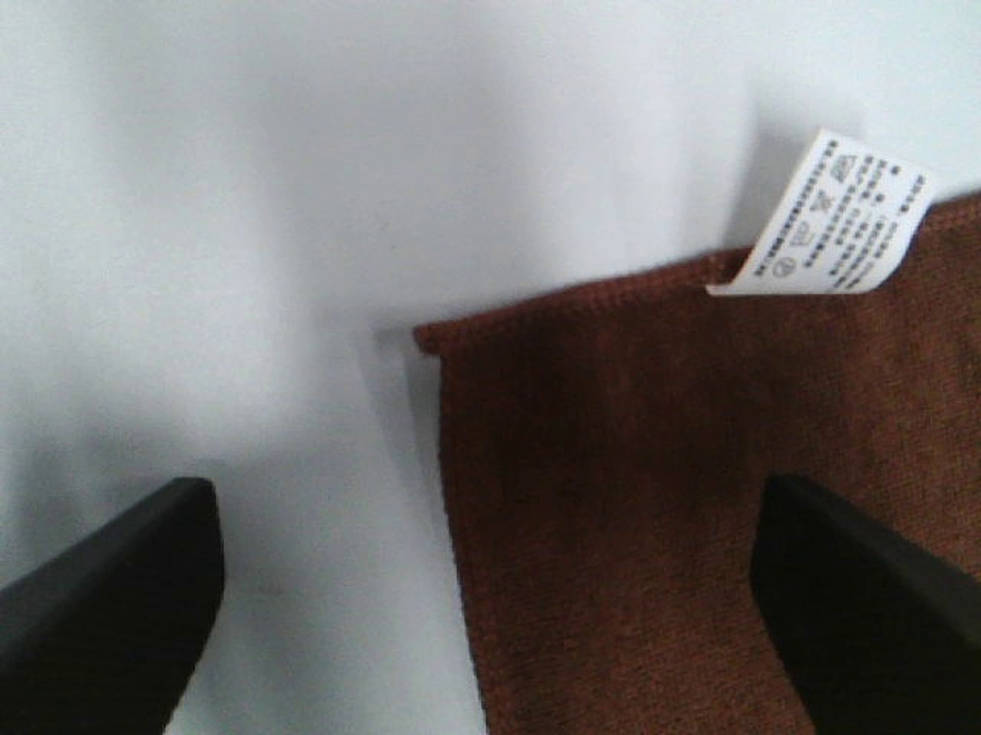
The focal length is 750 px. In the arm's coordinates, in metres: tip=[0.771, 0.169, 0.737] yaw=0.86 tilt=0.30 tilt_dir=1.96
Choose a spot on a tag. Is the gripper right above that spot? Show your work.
Tag: pixel (828, 216)
Going straight down, the gripper lands at: (478, 512)
Offset right in the image ≈ 0.056 m
Offset up in the image ≈ 0.053 m
Image right, in the arm's axes = (cos(yaw), sin(yaw)) = (cos(0.86), sin(0.86)) = (0.652, 0.758)
Image up, in the arm's axes = (-sin(yaw), cos(yaw)) = (-0.758, 0.652)
Move = offset right × image right + offset up × image up = 0.056 × (0.652, 0.758) + 0.053 × (-0.758, 0.652) = (-0.004, 0.077) m
New position = tip + move = (0.771, 0.169) + (-0.004, 0.077) = (0.767, 0.246) m
Length of the move = √((-0.004)² + 0.077²) = 0.077 m
Lined up (within 0.02 m)? 0.077 ≥ 0.02, so no
